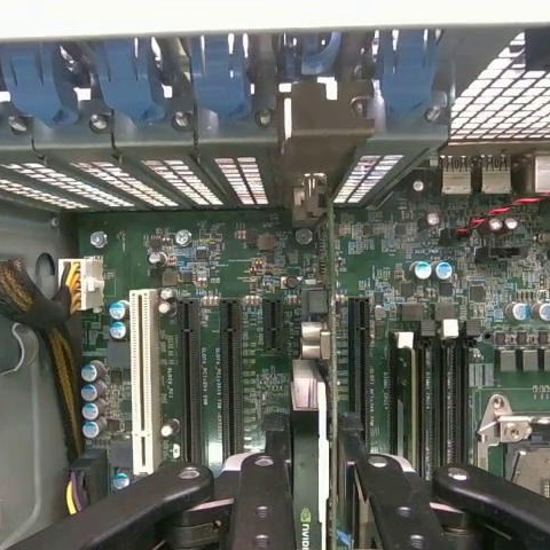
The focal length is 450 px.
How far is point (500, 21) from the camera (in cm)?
6.9
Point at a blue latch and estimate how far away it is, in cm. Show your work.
Position in the image: (221, 75)
Opposite edges: (193, 80), (246, 75)
Apparent size = √((246 − 193)² + (80 − 75)²) = 53 px
Physical size ≈ 1.1 cm
Distance from the camera = focal length × physical size ÷ apparent size = 450 × 1.1 ÷ 53 = 9.3 cm
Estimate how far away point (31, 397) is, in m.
0.189
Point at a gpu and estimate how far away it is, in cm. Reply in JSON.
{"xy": [307, 442], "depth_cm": 13.7}
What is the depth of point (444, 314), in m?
0.208
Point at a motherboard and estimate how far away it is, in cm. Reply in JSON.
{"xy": [249, 257], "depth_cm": 21.6}
